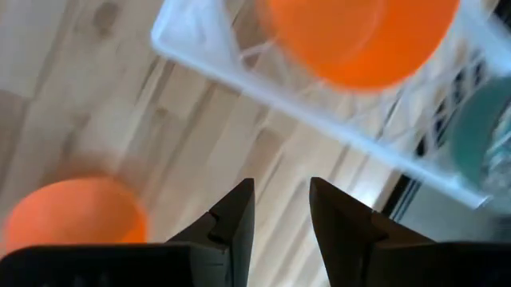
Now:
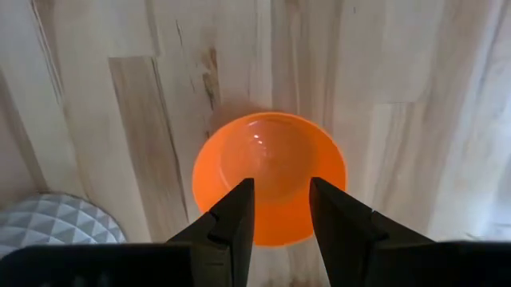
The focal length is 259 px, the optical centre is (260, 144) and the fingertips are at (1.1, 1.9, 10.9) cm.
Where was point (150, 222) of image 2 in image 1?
out of view
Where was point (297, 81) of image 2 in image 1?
[145, 161]
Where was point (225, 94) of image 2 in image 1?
[81, 152]
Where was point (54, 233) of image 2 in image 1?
out of view
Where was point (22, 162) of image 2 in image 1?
out of view
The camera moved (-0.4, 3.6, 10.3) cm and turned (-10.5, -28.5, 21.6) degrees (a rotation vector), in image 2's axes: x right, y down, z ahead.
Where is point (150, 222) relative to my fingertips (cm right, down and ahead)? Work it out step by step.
Same point in image 1: out of view, so can't triangulate
Estimated depth: about 26.7 cm
Right of the camera = (x - centre x) * depth / focal length = (150 - 260) * 26.7 / 259 = -11.3 cm
Down from the camera = (y - centre y) * depth / focal length = (222 - 144) * 26.7 / 259 = 8.0 cm
From the fingertips = (right, down, depth) - fingertips = (-11.3, 8.0, 26.7) - (1.1, 1.9, 10.9) = (-12.4, 6.1, 15.8) cm
Between the fingers? no
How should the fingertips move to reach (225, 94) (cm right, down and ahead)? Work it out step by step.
Same point in image 1: (81, 152)
Lens distortion: small
With the camera's turn undone = (81, 152) rotated by (10.5, 28.5, -21.6) degrees = (234, 140)
Parallax in y = 140 - 94 = 46 px
Pixels from centre = 140 - 144 = -4 px
Depth = (focal length * move down - pixels from centre * move ahead) / parallax = (259 * 3.6 - (-4) * 10.3) / 46 = (932.4 - (-41.2)) / 46 = 973.6 / 46 = 21.2 cm
Right of the camera = (x - centre x) * depth / focal length = (225 - 260) * 21.2 / 259 = -2.9 cm
Down from the camera = (y - centre y) * depth / focal length = (94 - 144) * 21.2 / 259 = -4.1 cm
From the fingertips = (right, down, depth) - fingertips = (-2.9, -4.1, 21.2) - (1.1, 1.9, 10.9) = (-4.0, -6.0, 10.3) cm
Between the fingers? no
